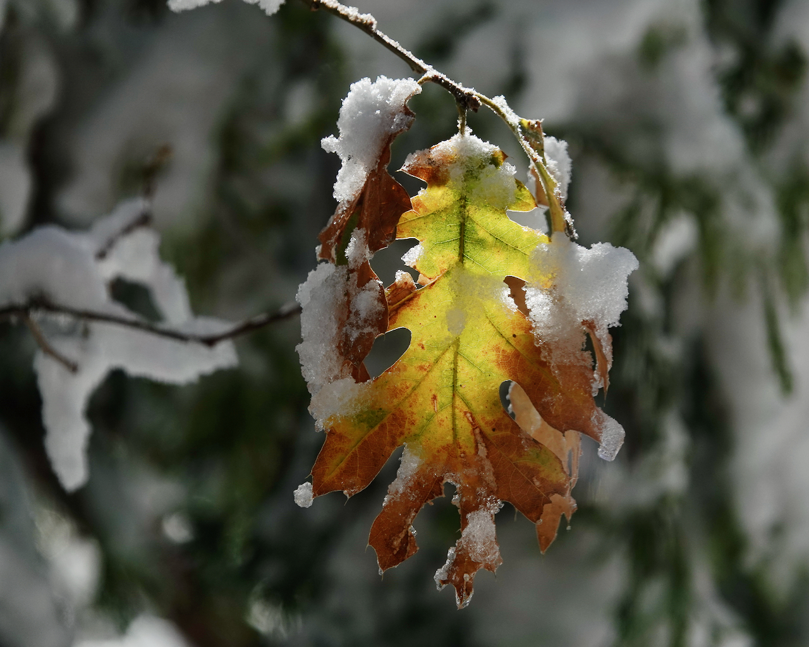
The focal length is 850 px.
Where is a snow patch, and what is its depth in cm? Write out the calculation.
Pixel: (367, 129)
Edges: (335, 199), (393, 79)
Size in the image = sqrt((393 - 335)^2 + (199 - 79)^2) = 133 px
Actual size ≈ 3.6 cm
Distance = focal length * actual size / size in the image = 850 * 3.6 / 133 = 23.0 cm
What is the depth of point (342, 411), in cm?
22.4
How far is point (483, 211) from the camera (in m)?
0.23
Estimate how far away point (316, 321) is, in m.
0.22
